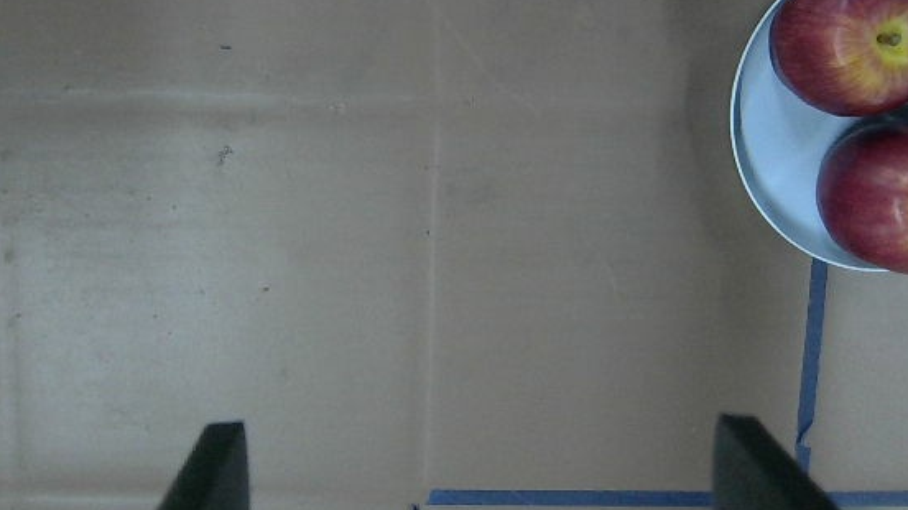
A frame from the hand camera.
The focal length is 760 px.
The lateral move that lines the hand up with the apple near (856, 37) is 7.8in to the right.
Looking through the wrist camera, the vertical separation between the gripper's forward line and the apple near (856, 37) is 3.9in up.
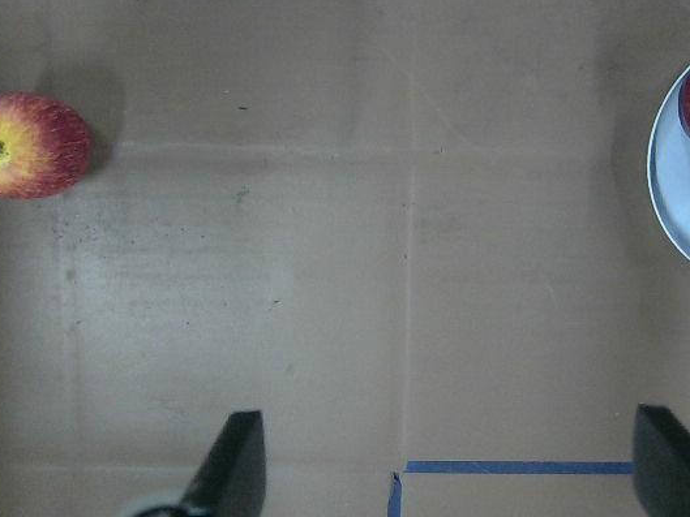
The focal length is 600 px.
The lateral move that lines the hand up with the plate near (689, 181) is 7.6in to the right.
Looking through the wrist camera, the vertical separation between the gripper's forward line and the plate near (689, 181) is 1.9in up.
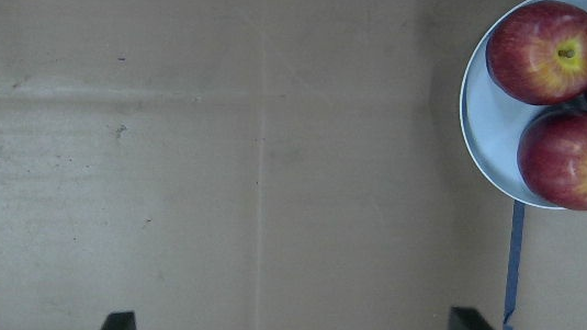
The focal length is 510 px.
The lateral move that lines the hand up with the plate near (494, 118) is 7.7in to the right.
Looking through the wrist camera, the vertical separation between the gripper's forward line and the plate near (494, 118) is 1.9in up.
